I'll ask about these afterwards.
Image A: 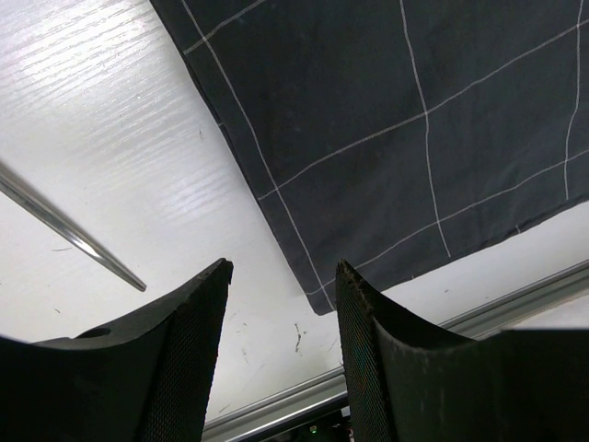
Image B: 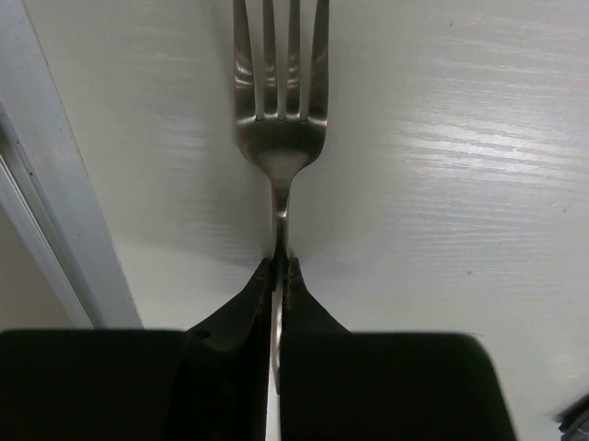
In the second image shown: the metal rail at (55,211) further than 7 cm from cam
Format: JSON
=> {"estimate": true}
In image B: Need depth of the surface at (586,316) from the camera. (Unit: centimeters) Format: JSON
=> {"estimate_cm": 18.7}
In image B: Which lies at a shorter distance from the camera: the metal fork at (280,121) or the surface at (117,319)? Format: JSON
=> {"estimate": "metal fork at (280,121)"}
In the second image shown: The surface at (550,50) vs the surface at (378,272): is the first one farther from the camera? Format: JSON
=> {"estimate": false}
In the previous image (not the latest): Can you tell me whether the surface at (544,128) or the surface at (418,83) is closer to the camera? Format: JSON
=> {"estimate": "surface at (418,83)"}
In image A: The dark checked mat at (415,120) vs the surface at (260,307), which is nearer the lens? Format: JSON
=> {"estimate": "dark checked mat at (415,120)"}
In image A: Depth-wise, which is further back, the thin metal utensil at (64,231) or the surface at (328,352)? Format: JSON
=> {"estimate": "surface at (328,352)"}
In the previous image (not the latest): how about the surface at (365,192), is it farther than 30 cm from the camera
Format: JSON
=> {"estimate": false}
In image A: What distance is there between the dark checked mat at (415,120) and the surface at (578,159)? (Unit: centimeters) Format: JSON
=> {"estimate_cm": 13.7}
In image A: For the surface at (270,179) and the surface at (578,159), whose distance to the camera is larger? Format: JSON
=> {"estimate": "surface at (578,159)"}
